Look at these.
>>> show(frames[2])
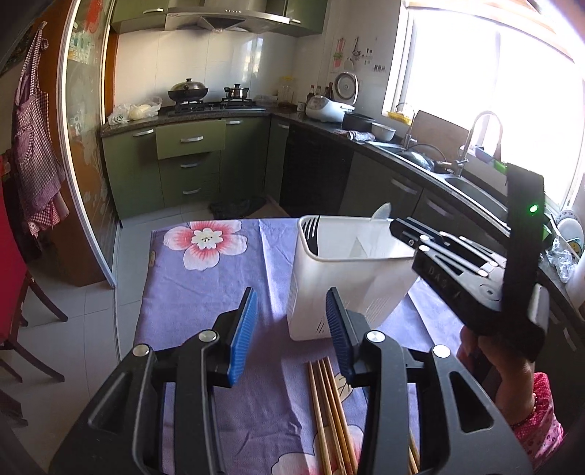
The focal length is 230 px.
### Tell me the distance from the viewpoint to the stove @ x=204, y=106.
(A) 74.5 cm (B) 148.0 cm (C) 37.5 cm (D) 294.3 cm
(B) 148.0 cm

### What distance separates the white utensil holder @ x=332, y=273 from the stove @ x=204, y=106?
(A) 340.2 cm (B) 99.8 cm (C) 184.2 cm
(C) 184.2 cm

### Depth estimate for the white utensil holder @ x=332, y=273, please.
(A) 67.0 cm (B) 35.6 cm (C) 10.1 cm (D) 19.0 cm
(D) 19.0 cm

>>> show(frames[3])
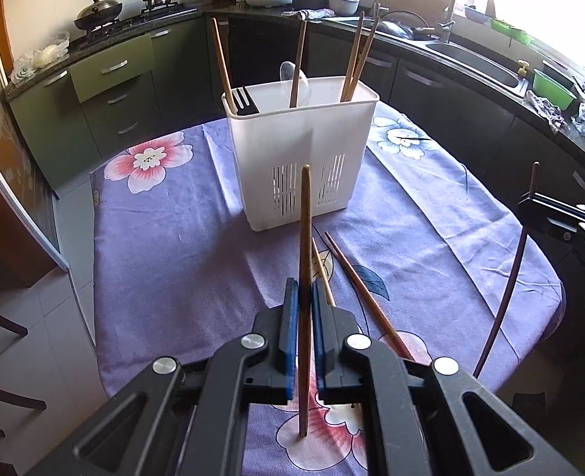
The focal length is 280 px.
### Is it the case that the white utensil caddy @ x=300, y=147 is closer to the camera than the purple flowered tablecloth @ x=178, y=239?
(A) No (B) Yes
(B) Yes

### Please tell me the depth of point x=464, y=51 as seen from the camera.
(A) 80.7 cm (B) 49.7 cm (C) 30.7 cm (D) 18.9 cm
(A) 80.7 cm

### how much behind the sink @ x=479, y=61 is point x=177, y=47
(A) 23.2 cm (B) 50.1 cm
(B) 50.1 cm

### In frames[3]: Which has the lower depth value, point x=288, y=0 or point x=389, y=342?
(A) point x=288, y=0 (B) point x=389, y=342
(B) point x=389, y=342

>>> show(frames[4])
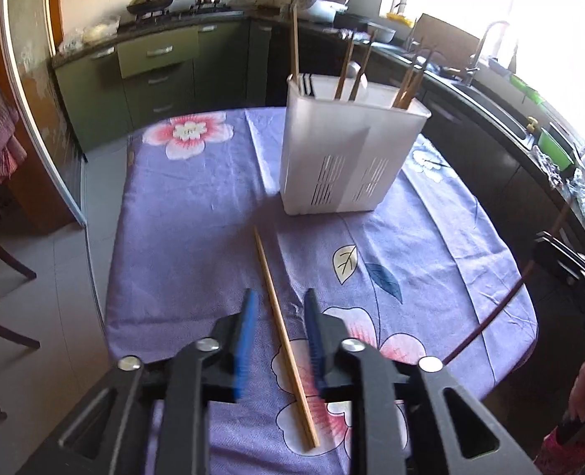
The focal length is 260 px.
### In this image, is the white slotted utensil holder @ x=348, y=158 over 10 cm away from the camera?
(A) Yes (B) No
(A) Yes

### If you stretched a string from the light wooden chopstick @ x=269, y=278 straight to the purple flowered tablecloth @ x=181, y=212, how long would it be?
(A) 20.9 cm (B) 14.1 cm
(B) 14.1 cm

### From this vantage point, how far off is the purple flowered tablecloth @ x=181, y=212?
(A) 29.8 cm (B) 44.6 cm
(A) 29.8 cm

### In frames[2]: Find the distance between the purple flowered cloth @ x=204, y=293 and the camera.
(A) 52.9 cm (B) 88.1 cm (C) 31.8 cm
(C) 31.8 cm

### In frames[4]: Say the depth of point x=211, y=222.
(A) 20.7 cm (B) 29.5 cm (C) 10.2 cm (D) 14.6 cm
(B) 29.5 cm

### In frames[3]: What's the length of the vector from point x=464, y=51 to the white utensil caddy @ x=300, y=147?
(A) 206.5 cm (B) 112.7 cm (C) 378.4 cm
(B) 112.7 cm

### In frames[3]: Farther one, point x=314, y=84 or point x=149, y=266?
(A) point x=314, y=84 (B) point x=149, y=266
(B) point x=149, y=266

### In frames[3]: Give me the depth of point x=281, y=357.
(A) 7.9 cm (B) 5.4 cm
(A) 7.9 cm

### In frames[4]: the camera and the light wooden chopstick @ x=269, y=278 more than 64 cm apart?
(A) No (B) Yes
(A) No

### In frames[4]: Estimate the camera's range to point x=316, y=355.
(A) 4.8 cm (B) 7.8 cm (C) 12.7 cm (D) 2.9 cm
(B) 7.8 cm

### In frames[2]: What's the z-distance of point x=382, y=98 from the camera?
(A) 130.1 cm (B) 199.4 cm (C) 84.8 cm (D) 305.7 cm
(A) 130.1 cm

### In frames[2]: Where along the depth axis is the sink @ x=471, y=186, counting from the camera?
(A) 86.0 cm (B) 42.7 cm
(A) 86.0 cm

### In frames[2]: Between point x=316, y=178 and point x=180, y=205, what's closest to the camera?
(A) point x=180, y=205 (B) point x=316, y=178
(B) point x=316, y=178

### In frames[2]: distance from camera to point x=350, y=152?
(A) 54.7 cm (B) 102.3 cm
(B) 102.3 cm

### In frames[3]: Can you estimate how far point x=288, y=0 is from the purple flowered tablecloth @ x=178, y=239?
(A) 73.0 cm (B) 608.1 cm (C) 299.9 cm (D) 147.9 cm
(D) 147.9 cm

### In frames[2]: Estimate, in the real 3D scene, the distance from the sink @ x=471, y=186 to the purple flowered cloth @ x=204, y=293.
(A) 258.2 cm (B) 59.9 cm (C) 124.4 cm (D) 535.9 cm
(C) 124.4 cm

